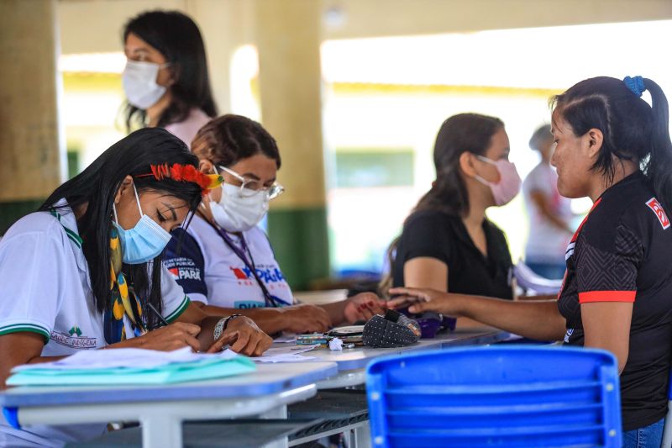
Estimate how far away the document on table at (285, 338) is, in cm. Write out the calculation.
Edge pixels: (274, 338), (296, 338)
Real size ≈ 6.6 cm
Size in the image = 296 - 274 = 22 px
Focal length ≈ 1600 px
Depth = focal length × real size / size in the image = 1600 × 6.6 / 22 = 480.0 cm
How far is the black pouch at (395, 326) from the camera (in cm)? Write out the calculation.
Edge pixels: (362, 332), (419, 329)
Real size ≈ 14.7 cm
Size in the image = √((419 - 362)² + (332 - 329)²) = 57 px
Depth = focal length × real size / size in the image = 1600 × 14.7 / 57 = 412.6 cm
